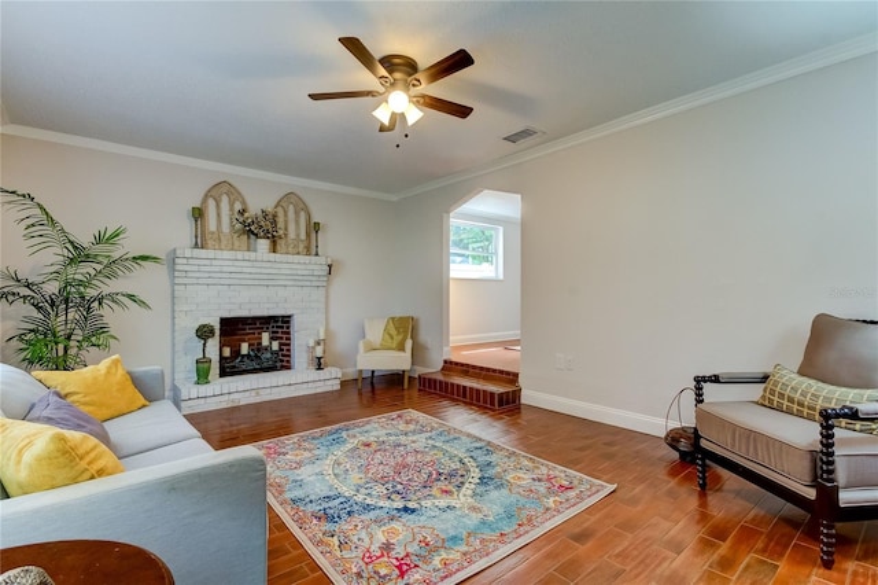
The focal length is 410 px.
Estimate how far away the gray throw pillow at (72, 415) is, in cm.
183.1
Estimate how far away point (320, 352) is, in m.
5.168
